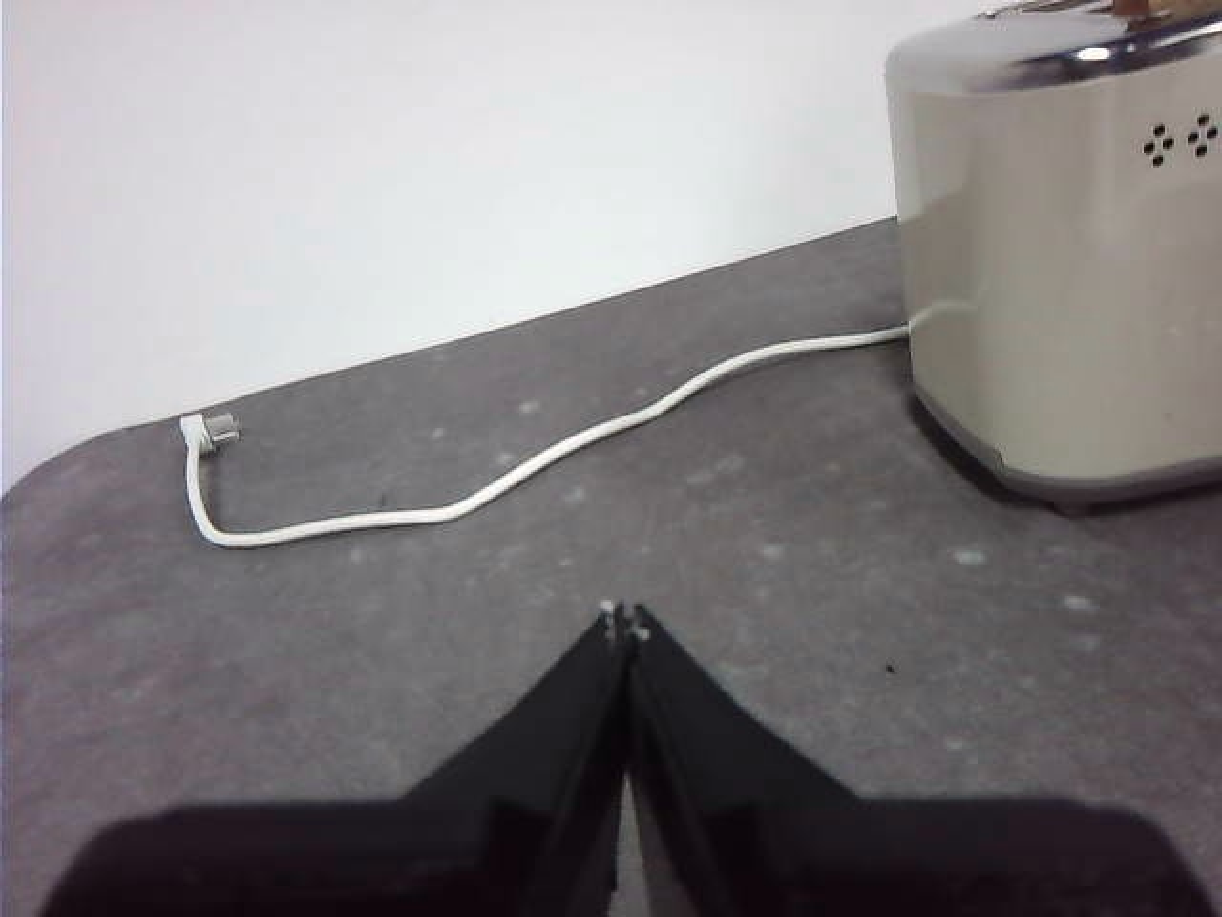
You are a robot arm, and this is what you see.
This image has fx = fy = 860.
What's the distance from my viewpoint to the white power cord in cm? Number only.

69.8

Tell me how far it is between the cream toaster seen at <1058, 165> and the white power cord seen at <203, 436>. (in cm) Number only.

63.9

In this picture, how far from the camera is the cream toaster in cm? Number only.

28.2

